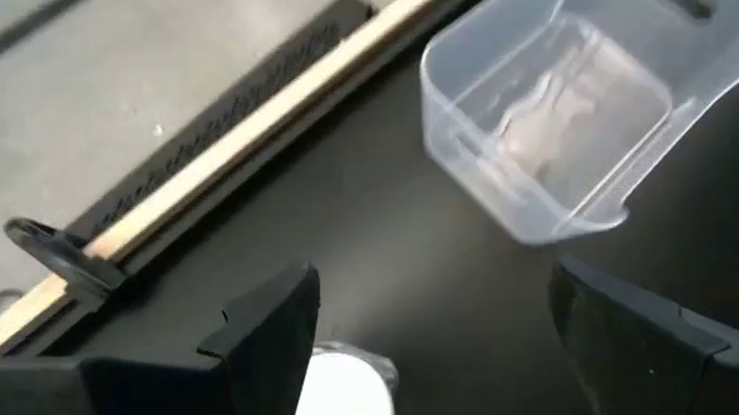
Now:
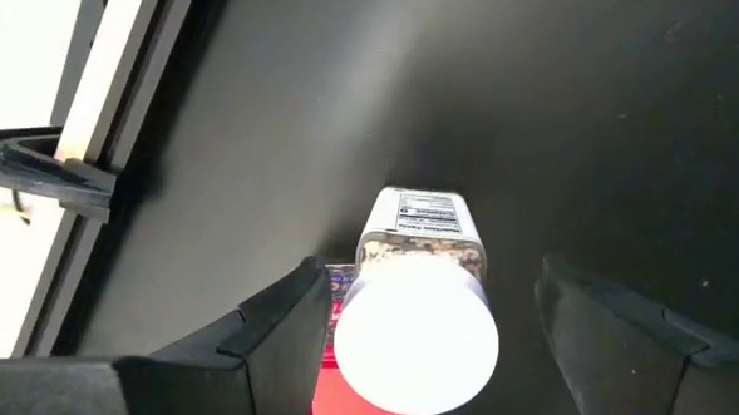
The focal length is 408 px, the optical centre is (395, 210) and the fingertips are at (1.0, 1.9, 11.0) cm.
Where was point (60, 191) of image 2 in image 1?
[75, 273]
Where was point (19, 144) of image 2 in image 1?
[64, 235]
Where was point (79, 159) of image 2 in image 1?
[104, 258]
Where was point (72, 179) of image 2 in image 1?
[88, 270]
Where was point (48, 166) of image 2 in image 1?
[75, 256]
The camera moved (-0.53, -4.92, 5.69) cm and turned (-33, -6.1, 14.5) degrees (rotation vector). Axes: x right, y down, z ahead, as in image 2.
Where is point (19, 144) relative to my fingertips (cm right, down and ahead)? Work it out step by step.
Match in image 1: (64, 235)
Lens distortion: small
With the camera's turn undone = (64, 235) rotated by (33, 6.1, -14.5) degrees = (96, 74)
Disparity in x = 96 - 19 = 77 px
Pixels from centre = 96 - 395 = -299 px
Depth = (focal length · move right - pixels from centre · move ahead) / disparity = (408 · (-0.53) - (-299) · 5.69) / 77 = (-216.24 - (-1701.31)) / 77 = 1485.07 / 77 = 19.3 cm
Right of the camera ≈ -18.0 cm
Down from the camera ≈ -3.1 cm
Offset = (right, down, depth) - fingertips = (-18.0, -3.1, 19.3) - (1.0, 1.9, 11.0) = (-19.0, -5.0, 8.3) cm
Would the fingertips close on that exact spot? no
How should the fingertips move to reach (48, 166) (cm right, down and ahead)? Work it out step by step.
Match in image 1: (75, 256)
Lens distortion: small
With the camera's turn undone = (75, 256) rotated by (33, 6.1, -14.5) degrees = (118, 92)
Disparity in y = 92 - 166 = -74 px
Pixels from centre = 92 - 210 = -118 px
Depth = (focal length · move down - pixels from centre · move ahead) / disparity = (408 · (-4.92) - (-118) · 5.69) / (-74) = (-2007.36 - (-671.42)) / (-74) = -1335.94 / (-74) = 18.1 cm
Right of the camera ≈ -15.6 cm
Down from the camera ≈ -2.0 cm
Offset = (right, down, depth) - fingertips = (-15.6, -2.0, 18.1) - (1.0, 1.9, 11.0) = (-16.6, -3.9, 7.1) cm
Would the fingertips close on that exact spot? no
